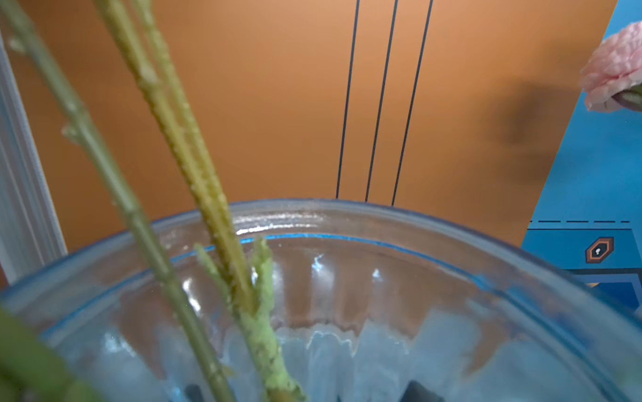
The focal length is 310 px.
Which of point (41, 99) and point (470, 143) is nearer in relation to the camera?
point (41, 99)

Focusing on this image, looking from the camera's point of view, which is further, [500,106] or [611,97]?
[500,106]

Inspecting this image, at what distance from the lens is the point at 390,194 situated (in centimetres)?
40.0

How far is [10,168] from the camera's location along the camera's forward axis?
11.64 inches

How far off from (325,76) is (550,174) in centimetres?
32.0

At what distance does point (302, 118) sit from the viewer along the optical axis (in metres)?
0.347

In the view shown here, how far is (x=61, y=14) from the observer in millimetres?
278

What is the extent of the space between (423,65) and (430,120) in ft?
0.181

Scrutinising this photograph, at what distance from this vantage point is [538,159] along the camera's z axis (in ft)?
1.363

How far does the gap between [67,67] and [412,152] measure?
14.25 inches

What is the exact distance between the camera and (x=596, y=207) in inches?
18.14

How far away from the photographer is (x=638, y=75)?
10.60 inches

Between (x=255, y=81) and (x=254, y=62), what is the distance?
0.017 meters

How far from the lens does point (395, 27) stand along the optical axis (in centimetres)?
33.1

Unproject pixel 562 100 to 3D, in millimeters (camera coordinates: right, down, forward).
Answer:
(280, -108, 392)

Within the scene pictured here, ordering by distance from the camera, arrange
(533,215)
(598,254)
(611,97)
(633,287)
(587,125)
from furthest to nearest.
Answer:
(633,287) > (598,254) > (533,215) > (587,125) > (611,97)

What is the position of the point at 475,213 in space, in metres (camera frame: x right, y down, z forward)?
(0.204, 0.017, 0.429)

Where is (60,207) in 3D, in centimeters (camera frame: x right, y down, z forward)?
(-29.0, 0.8, 33.6)

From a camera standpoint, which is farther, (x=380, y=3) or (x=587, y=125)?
(x=587, y=125)

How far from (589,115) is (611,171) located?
0.094 metres

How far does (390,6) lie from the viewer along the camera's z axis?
324 millimetres

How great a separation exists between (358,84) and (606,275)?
500mm

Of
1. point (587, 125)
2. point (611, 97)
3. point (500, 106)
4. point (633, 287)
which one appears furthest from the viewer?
point (633, 287)
